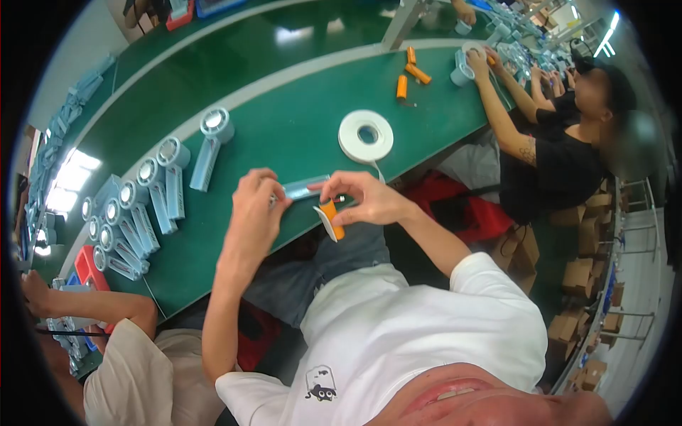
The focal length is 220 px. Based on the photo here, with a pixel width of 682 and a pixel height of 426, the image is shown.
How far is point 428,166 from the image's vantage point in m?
1.025

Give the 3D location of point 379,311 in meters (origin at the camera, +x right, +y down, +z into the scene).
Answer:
(0.062, 0.191, 0.404)

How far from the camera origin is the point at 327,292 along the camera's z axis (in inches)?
21.25

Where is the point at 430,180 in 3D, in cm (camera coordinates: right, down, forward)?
(43.3, -18.5, 109.0)

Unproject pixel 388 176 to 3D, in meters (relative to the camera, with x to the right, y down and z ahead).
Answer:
(0.081, -0.079, 0.429)

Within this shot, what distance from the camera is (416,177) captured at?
111.6 cm

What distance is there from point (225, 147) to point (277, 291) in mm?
400

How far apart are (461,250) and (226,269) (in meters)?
0.432

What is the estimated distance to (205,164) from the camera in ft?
1.043

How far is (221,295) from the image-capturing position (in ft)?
0.810

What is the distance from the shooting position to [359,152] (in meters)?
0.399

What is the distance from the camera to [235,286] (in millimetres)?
252

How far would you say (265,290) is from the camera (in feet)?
1.832

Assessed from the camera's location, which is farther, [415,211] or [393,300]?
[393,300]

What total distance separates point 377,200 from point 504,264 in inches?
36.56

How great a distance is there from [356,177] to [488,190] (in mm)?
644

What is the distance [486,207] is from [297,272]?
74.6 centimetres

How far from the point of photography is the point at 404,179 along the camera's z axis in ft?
3.814

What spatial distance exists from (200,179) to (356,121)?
12.15 inches
